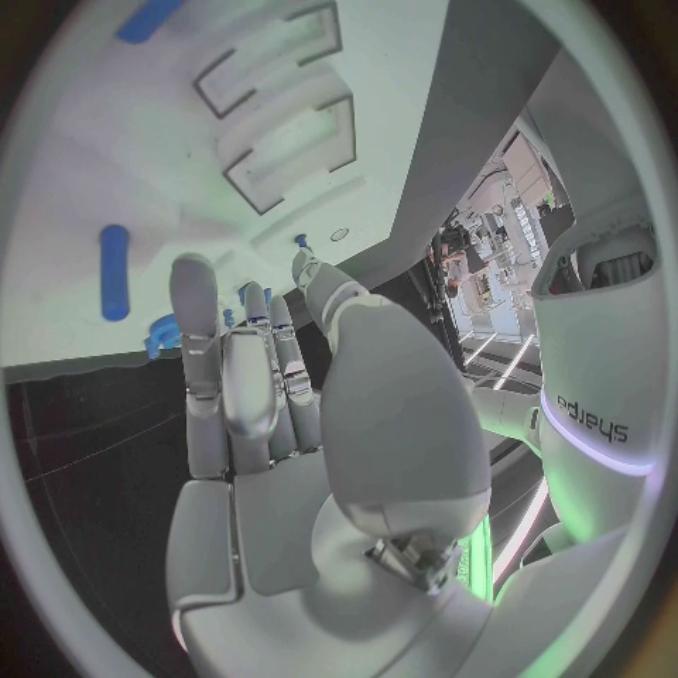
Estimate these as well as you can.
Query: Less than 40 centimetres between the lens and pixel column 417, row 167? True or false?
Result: True.
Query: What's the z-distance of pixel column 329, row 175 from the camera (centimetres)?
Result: 12.4 centimetres.
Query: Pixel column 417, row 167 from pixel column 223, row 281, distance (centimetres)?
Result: 22.1 centimetres.
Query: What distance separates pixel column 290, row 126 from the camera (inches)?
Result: 2.6 inches.
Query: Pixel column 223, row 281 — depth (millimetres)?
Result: 179 millimetres.
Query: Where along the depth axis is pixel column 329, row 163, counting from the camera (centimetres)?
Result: 9.2 centimetres.
